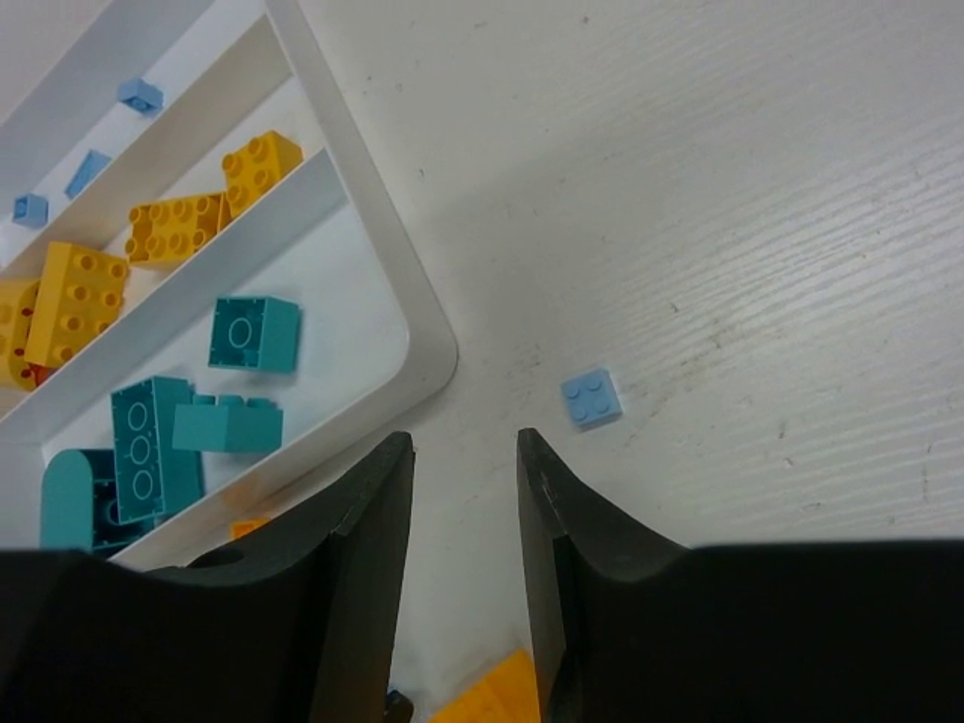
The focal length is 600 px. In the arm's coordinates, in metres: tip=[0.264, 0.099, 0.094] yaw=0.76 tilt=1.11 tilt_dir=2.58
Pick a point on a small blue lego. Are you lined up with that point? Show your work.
Small blue lego: at (142, 97)
Spot straight below the gripper: (562, 451)
Error right in the picture: about -0.221 m
Error up in the picture: about 0.194 m
Picture right, in the arm's axes = (cos(yaw), sin(yaw)) = (cos(0.76), sin(0.76)) = (0.725, 0.689)
Picture up, in the arm's axes = (-sin(yaw), cos(yaw)) = (-0.689, 0.725)
Move = error right * picture right + error up * picture up = -0.221 * (0.725, 0.689) + 0.194 * (-0.689, 0.725) = (-0.294, -0.012) m
Target = tip + move = (0.264, 0.099) + (-0.294, -0.012) = (-0.030, 0.087) m
Distance to move = sqrt((-0.294)^2 + (-0.012)^2) = 0.294 m
Lined up (within 0.02 m)? 0.294 >= 0.02, so no
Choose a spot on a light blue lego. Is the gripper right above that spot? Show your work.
Light blue lego: at (158, 475)
Spot straight below the gripper: (562, 451)
Error right in the picture: about -0.187 m
Error up in the picture: about -0.008 m
Picture right, in the arm's axes = (cos(yaw), sin(yaw)) = (cos(0.76), sin(0.76)) = (0.725, 0.689)
Picture up, in the arm's axes = (-sin(yaw), cos(yaw)) = (-0.689, 0.725)
Move = error right * picture right + error up * picture up = -0.187 * (0.725, 0.689) + (-0.008) * (-0.689, 0.725) = (-0.130, -0.135) m
Target = tip + move = (0.264, 0.099) + (-0.130, -0.135) = (0.134, -0.036) m
Distance to move = sqrt((-0.130)^2 + (-0.135)^2) = 0.187 m
Lined up (within 0.02 m)? 0.187 >= 0.02, so no
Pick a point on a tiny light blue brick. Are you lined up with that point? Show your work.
Tiny light blue brick: at (591, 398)
Spot straight below the gripper: (562, 451)
Error right in the picture: about 0.014 m
Error up in the picture: about 0.017 m
Picture right, in the arm's axes = (cos(yaw), sin(yaw)) = (cos(0.76), sin(0.76)) = (0.725, 0.689)
Picture up, in the arm's axes = (-sin(yaw), cos(yaw)) = (-0.689, 0.725)
Move = error right * picture right + error up * picture up = 0.014 * (0.725, 0.689) + 0.017 * (-0.689, 0.725) = (-0.002, 0.022) m
Target = tip + move = (0.264, 0.099) + (-0.002, 0.022) = (0.262, 0.121) m
Distance to move = sqrt((-0.002)^2 + 0.022^2) = 0.022 m
Lined up (within 0.02 m)? 0.022 >= 0.02, so no
